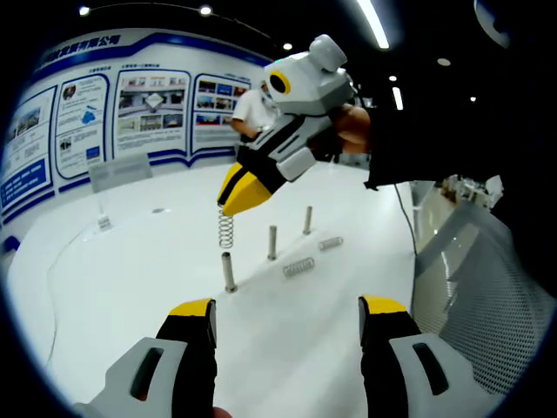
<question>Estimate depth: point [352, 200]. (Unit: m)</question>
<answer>0.632 meters</answer>
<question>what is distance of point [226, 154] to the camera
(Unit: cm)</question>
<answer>251.8 centimeters</answer>
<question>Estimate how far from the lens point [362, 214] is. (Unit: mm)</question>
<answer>516 millimeters</answer>
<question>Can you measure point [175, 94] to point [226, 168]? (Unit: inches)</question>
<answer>60.2 inches</answer>
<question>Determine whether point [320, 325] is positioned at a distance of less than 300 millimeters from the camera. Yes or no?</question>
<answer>yes</answer>
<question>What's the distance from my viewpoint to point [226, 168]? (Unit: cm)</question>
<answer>108.3 centimeters</answer>
